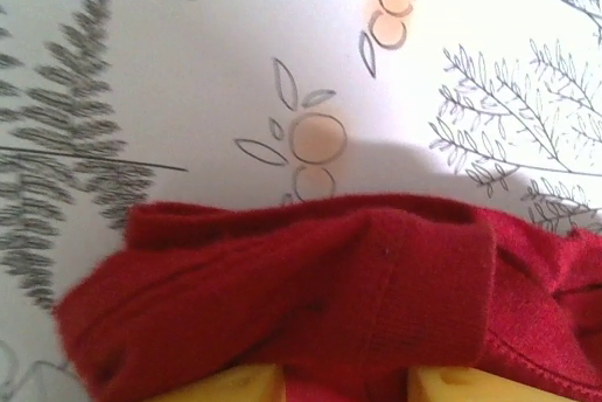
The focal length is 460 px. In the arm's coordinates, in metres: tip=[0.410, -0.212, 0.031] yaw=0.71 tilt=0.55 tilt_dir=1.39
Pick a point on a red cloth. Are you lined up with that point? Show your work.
Red cloth: at (352, 290)
Going straight down, the gripper lands at: (346, 376)
Error right in the image ≈ -0.002 m
Error up in the image ≈ 0.020 m
Image right, in the arm's axes = (cos(yaw), sin(yaw)) = (cos(0.71), sin(0.71)) = (0.758, 0.652)
Image up, in the arm's axes = (-sin(yaw), cos(yaw)) = (-0.652, 0.758)
Move = error right × image right + error up × image up = -0.002 × (0.758, 0.652) + 0.020 × (-0.652, 0.758) = (-0.015, 0.014) m
New position = tip + move = (0.410, -0.212) + (-0.015, 0.014) = (0.395, -0.198) m
Length of the move = √((-0.015)² + 0.014²) = 0.021 m
Lined up (within 0.02 m)? 0.021 ≥ 0.02, so no
